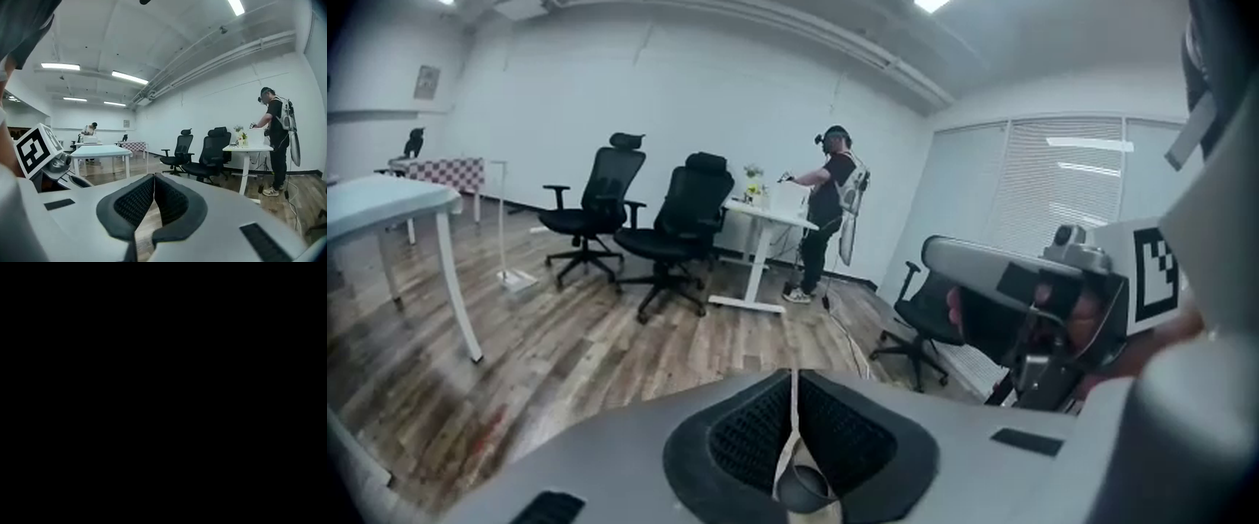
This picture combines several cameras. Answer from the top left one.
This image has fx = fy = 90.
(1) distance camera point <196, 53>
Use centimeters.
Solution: Roughly 202.9 centimeters.
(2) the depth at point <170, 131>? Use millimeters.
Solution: Roughly 3660 millimeters from the viewpoint.
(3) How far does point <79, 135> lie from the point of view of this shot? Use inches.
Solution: About 154.0 inches from the camera.
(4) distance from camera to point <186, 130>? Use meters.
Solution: Maybe 2.298 meters.
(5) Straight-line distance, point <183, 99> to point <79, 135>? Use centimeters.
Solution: My estimate is 576.2 centimeters.
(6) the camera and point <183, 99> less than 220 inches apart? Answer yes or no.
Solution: yes
